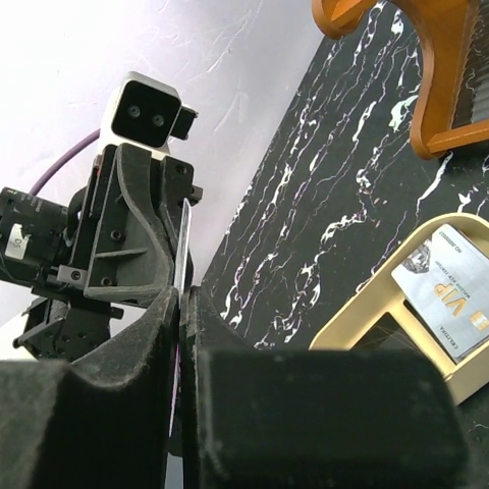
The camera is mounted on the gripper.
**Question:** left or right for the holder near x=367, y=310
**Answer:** Right

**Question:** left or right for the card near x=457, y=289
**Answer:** Right

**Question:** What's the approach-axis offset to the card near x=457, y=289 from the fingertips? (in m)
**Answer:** 0.064 metres

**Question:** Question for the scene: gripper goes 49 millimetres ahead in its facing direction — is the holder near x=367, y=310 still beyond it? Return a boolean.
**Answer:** True

